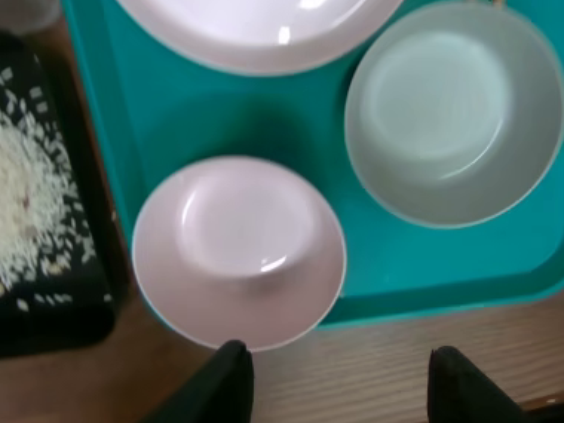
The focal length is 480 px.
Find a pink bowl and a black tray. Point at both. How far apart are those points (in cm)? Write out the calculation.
Pink bowl: at (241, 254), depth ≈ 31.7 cm
Black tray: at (3, 333), depth ≈ 32.3 cm
Offset in the image plane ≈ 17.1 cm
Depth offset = 32.3 - 31.7 = 0.6 cm
Distance = sqrt(offset in the image plane^2 + depth offset^2) = sqrt(17.1^2 + 0.6^2) = 17.1 cm
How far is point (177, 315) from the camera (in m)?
0.284
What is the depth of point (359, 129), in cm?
27.4
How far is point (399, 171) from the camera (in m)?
0.300
